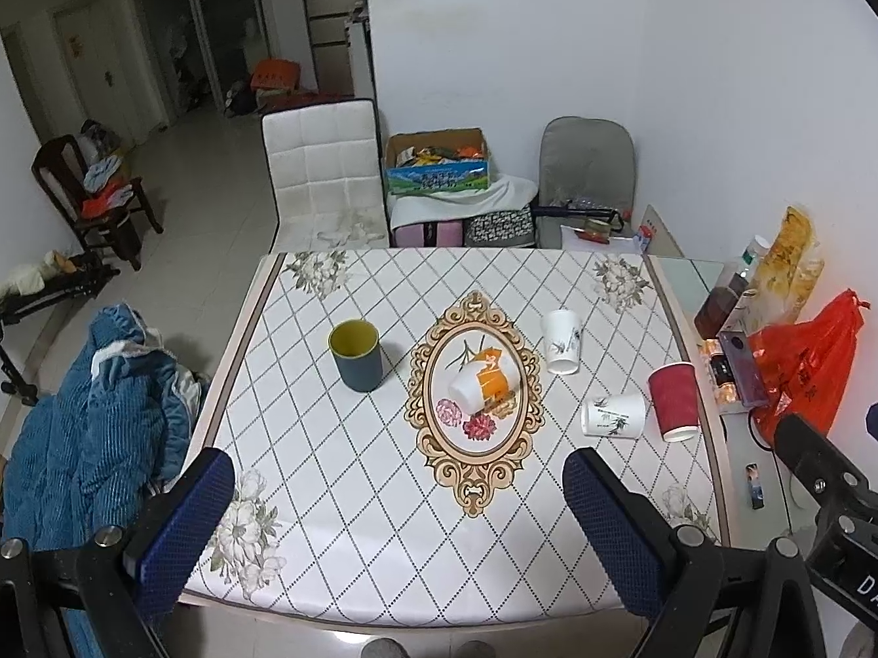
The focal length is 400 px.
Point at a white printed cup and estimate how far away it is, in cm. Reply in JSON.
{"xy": [563, 327], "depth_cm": 59.9}
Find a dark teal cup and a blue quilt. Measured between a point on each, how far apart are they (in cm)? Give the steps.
Dark teal cup: pixel (355, 338), depth ~ 59.0 cm
Blue quilt: pixel (90, 448), depth ~ 79.6 cm
Offset across the image ~ 80.2 cm
Depth offset = 79.6 - 59.0 = 20.6 cm
Straight-line distance = sqrt(offset across the image**2 + depth offset**2) = sqrt(80.2**2 + 20.6**2) = 82.8 cm
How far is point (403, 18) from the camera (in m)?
0.998
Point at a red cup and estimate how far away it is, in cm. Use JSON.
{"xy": [672, 385], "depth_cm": 51.0}
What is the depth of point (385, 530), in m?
0.484
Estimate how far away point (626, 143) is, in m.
1.189
